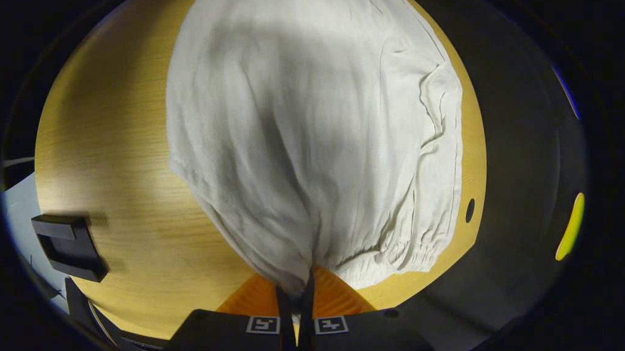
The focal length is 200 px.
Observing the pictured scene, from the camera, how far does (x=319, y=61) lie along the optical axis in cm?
10.5

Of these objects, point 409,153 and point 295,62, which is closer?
point 295,62

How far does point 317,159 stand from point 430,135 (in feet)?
0.446

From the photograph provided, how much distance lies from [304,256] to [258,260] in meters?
0.029

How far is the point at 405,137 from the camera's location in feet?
0.484

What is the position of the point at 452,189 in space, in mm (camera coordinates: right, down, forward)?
(177, 19, 200)

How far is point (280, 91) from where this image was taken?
0.096 metres

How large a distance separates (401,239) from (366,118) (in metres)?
0.126

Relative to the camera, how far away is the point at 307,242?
0.114 metres

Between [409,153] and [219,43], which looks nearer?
[219,43]

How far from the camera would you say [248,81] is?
0.086 m

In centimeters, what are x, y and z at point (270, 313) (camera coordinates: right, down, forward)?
(-1.6, 7.0, 6.6)

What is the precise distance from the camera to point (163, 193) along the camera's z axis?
8.4 cm

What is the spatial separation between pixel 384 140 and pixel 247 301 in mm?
143

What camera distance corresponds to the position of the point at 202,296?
98 mm

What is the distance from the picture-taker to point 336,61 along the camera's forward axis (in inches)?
4.35

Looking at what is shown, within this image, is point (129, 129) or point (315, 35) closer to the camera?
point (129, 129)

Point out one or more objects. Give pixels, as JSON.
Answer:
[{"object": "black bracket", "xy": [69, 246]}]
